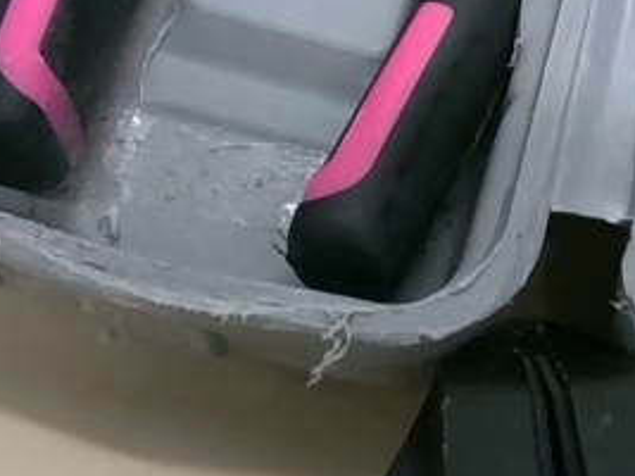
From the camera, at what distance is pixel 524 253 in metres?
0.078

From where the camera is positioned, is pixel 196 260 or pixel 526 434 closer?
pixel 526 434

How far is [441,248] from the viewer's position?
9.0cm

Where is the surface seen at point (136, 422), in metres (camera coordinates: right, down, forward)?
(-0.019, 0.020, 0.104)

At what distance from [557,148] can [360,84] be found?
0.091 feet

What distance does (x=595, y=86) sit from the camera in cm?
8.8

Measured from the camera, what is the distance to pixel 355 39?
10.3cm

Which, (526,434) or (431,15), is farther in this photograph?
(431,15)

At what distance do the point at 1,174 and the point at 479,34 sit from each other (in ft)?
0.155

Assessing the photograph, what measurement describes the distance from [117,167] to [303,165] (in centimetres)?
1.9

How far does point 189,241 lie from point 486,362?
3.4 centimetres

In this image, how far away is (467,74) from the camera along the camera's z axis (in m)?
0.092

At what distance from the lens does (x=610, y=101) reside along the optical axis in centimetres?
8.7

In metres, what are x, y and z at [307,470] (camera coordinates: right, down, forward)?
(-0.001, 0.025, 0.100)

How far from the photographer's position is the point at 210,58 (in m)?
0.107

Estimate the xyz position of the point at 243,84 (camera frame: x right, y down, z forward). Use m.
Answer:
(-0.008, -0.017, 0.106)

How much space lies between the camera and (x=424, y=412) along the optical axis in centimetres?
7.6

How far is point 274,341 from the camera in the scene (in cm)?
7.8

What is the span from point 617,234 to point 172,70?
52mm
